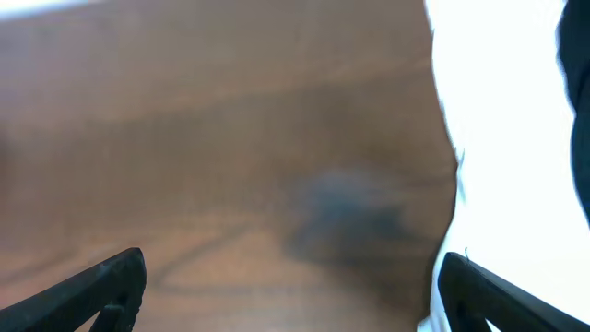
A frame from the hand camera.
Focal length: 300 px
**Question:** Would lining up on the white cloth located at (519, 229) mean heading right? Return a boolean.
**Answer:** True

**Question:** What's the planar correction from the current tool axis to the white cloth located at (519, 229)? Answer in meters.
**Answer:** 0.200 meters to the right, then 0.089 meters down

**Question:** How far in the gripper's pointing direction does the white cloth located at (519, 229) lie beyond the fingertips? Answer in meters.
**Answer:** 0.144 meters

